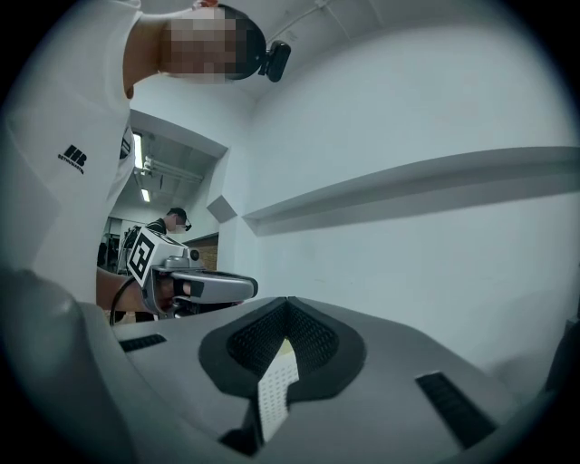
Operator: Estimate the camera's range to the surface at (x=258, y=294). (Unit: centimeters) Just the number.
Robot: 109
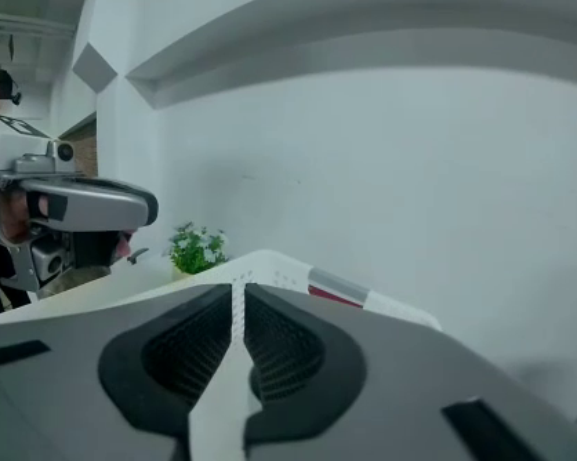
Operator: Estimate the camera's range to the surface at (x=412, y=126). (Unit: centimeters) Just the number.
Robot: 45
